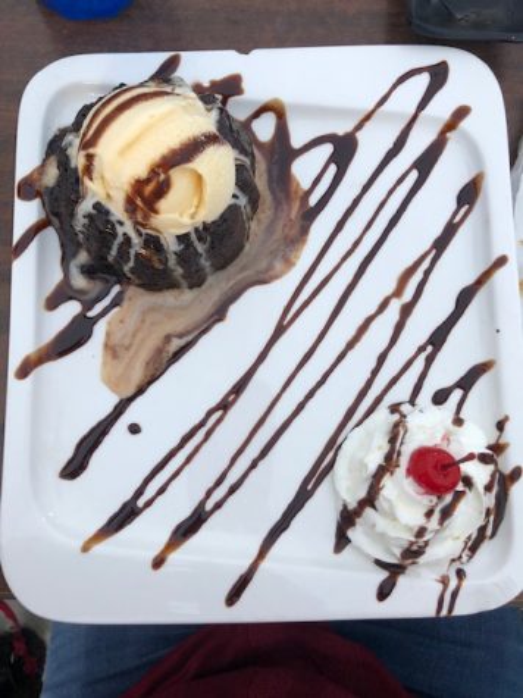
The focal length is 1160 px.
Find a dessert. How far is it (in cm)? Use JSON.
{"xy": [150, 187], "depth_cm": 47.9}
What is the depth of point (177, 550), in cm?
52.5
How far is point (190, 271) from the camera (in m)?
0.527
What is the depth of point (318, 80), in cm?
54.6
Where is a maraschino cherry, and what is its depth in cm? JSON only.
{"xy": [434, 470], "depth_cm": 49.4}
